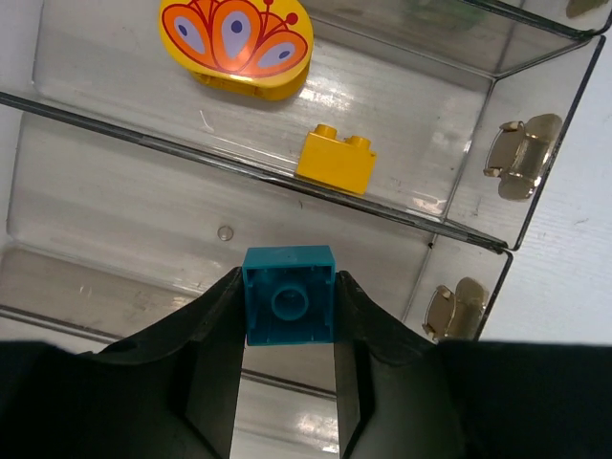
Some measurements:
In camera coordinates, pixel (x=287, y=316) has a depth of 0.127 m.
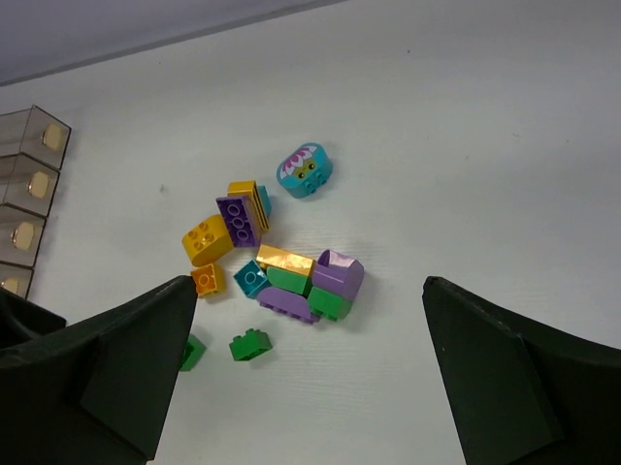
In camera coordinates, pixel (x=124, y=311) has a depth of 0.106 m.
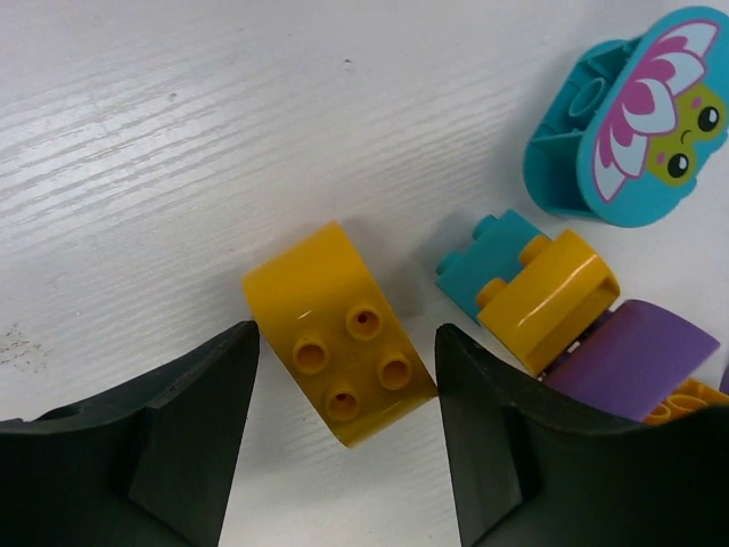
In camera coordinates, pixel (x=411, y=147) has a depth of 0.145 m.
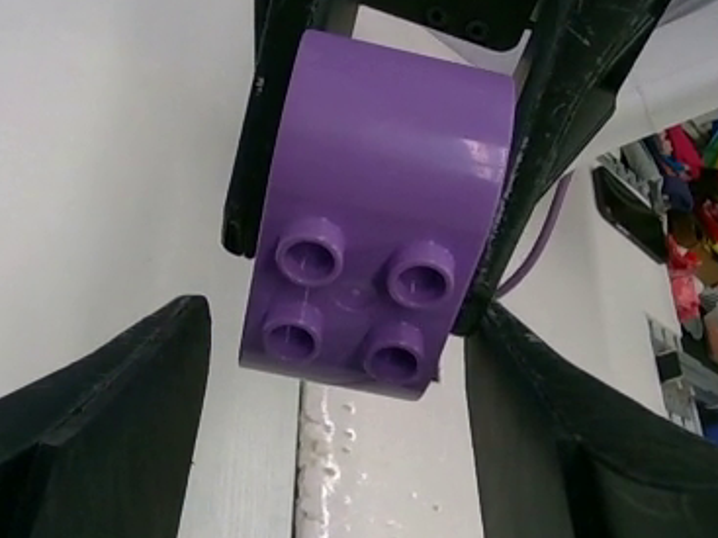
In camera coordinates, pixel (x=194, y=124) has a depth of 0.506 m.
